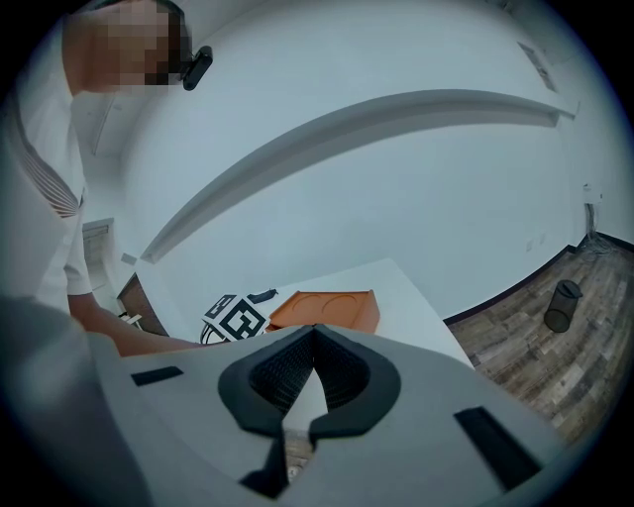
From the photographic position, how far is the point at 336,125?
0.662 m

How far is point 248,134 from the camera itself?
637 millimetres

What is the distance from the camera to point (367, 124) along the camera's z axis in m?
0.653

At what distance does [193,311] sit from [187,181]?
145.6cm

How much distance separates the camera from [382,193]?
746 mm

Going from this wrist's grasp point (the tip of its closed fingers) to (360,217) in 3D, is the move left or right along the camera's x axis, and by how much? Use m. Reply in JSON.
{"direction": "right", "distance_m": 0.253}

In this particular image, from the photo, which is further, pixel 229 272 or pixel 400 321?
pixel 229 272

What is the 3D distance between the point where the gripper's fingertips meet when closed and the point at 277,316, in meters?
0.314

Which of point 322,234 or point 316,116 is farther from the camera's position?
point 322,234

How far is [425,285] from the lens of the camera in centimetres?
82.8

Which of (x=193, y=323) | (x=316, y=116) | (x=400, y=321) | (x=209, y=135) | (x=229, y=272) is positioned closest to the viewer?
(x=400, y=321)

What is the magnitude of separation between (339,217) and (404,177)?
429 millimetres

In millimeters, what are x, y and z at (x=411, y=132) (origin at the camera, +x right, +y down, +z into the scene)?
(531, -662, 615)

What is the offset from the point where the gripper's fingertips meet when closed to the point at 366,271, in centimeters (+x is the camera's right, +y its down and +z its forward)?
(21.8, 3.4, 50.3)

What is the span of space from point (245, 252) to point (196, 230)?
537 mm

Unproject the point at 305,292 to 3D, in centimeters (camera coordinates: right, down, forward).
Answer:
(-3.2, 12.8, 45.1)

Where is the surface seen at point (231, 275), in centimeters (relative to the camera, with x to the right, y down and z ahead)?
(-68.3, 19.9, 110.6)

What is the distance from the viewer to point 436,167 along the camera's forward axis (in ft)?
2.094

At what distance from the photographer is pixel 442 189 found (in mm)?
662

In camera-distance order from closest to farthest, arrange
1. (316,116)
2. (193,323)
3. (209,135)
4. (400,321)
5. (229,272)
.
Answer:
(400,321), (316,116), (209,135), (229,272), (193,323)

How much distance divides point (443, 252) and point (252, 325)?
1036mm

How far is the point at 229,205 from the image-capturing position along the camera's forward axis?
0.943 meters

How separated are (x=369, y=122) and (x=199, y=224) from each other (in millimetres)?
1401

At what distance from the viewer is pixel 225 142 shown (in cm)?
66.9

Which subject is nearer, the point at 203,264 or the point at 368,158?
the point at 368,158

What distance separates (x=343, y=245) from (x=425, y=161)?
677 mm

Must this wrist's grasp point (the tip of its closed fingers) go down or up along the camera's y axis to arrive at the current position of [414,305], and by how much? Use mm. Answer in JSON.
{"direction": "down", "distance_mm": 84}
